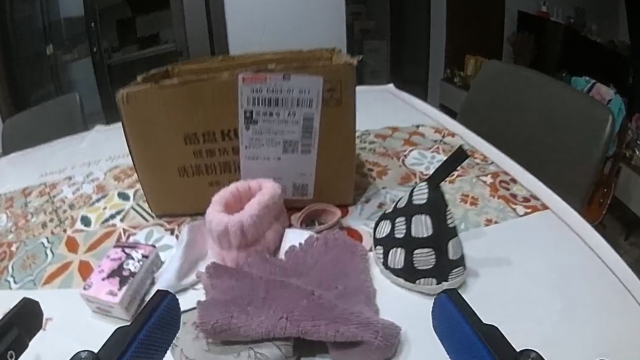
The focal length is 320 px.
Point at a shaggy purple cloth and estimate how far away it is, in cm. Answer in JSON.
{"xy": [316, 294], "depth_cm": 19.1}
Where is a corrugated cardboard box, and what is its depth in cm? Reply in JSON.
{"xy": [179, 112], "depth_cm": 26.7}
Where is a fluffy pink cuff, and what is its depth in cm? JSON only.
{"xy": [245, 218], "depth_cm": 24.6}
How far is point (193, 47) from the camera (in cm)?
149.2
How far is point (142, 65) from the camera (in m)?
2.934
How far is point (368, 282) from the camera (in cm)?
23.9
